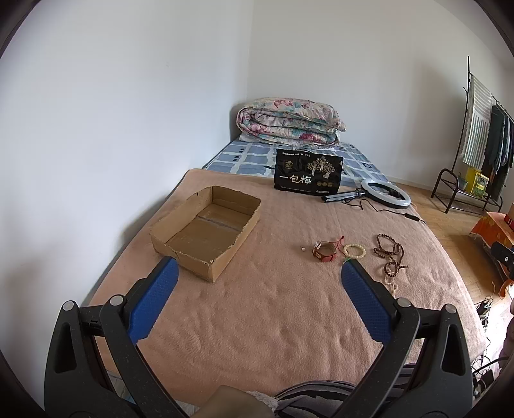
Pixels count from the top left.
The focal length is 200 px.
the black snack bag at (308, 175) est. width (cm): 15.2
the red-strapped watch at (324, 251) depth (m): 0.458
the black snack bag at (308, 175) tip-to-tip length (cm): 24.1
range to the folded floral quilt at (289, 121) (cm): 124.9
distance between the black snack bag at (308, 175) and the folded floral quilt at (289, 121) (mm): 734
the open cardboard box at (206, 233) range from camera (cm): 48.1
